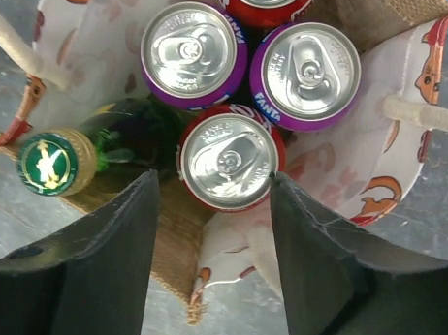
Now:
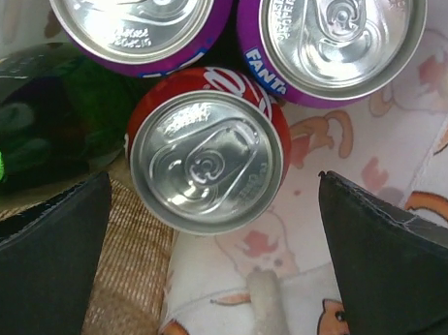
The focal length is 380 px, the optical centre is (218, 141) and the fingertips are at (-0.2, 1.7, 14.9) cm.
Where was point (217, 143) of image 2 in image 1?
[236, 146]
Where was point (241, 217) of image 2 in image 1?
[251, 197]
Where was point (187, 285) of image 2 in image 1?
[212, 245]
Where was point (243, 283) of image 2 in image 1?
[248, 240]
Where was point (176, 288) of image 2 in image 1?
[205, 247]
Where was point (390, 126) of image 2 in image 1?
[357, 144]
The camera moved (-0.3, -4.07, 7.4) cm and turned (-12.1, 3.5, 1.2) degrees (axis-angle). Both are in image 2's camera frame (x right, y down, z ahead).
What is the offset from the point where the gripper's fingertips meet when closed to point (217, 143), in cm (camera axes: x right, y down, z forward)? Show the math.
Match in image 1: (236, 146)
Lens distortion: small
Corrected for the turn = (236, 146) rotated by (12.1, -3.5, -1.2) degrees = (212, 65)
Disparity in y = 65 - 143 = -78 px
Pixels from centre = 65 - 141 = -76 px
Depth = (focal length × move down - pixels from centre × move ahead) / disparity = (380 × (-4.07) - (-76) × 7.4) / (-78) = (-1546.6 - (-562.4)) / (-78) = -984.2 / (-78) = 12.6 cm
Right of the camera = (x - centre x) × depth / focal length = (217 - 218) × 12.6 / 380 = 0.0 cm
Down from the camera = (y - centre y) × depth / focal length = (143 - 141) × 12.6 / 380 = 0.1 cm
Offset = (right, down, depth) - fingertips = (0.0, 0.1, 12.6) - (-0.2, 1.7, 14.9) = (0.2, -1.6, -2.3) cm
Would the fingertips close on that exact spot? no
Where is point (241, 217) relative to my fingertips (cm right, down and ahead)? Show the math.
Match in image 1: (251, 197)
Lens distortion: small
Corrected for the turn = (251, 197) rotated by (12.1, -3.5, -1.2) degrees = (228, 116)
Disparity in y = 116 - 217 = -101 px
Pixels from centre = 116 - 141 = -25 px
Depth = (focal length × move down - pixels from centre × move ahead) / disparity = (380 × (-4.07) - (-25) × 7.4) / (-101) = (-1546.6 - (-185)) / (-101) = -1361.6 / (-101) = 13.5 cm
Right of the camera = (x - centre x) × depth / focal length = (241 - 218) × 13.5 / 380 = 0.8 cm
Down from the camera = (y - centre y) × depth / focal length = (217 - 141) × 13.5 / 380 = 2.7 cm
Offset = (right, down, depth) - fingertips = (0.8, 2.7, 13.5) - (-0.2, 1.7, 14.9) = (1.0, 1.0, -1.4) cm
Would the fingertips close on that exact spot? yes
